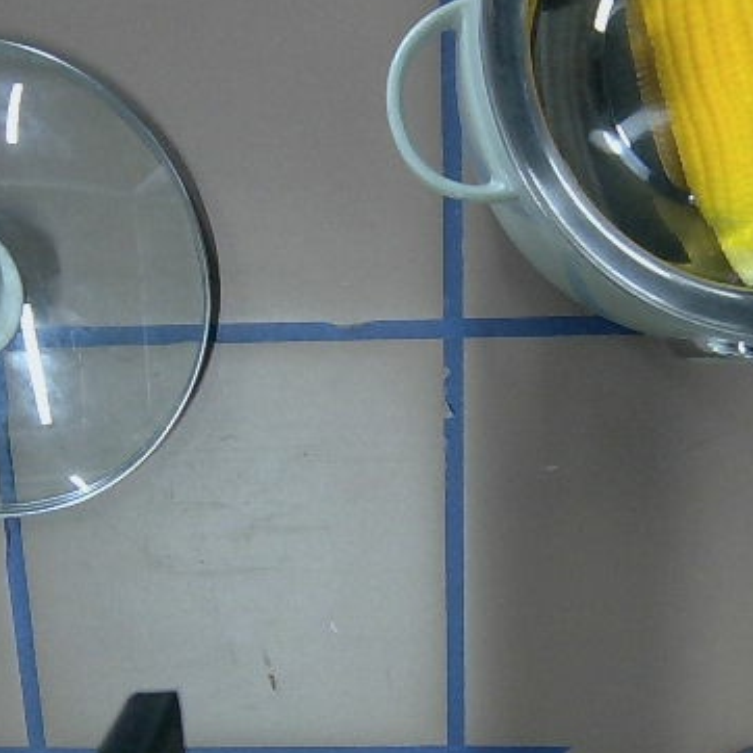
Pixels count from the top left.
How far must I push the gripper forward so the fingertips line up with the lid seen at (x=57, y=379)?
352 mm
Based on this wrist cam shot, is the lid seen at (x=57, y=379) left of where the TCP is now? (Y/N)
Y
